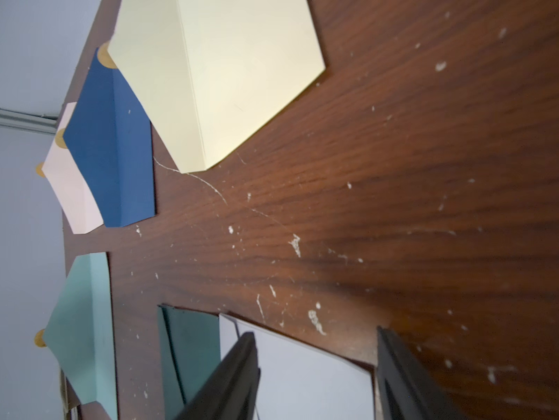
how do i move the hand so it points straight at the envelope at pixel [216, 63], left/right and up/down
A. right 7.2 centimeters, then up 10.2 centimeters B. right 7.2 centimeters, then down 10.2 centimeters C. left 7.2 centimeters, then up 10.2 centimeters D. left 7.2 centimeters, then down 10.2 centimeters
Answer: C
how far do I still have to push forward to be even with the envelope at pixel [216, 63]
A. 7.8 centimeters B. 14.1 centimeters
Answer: B
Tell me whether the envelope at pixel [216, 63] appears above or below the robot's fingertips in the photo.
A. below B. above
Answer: B
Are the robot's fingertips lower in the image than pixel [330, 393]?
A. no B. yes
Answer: A
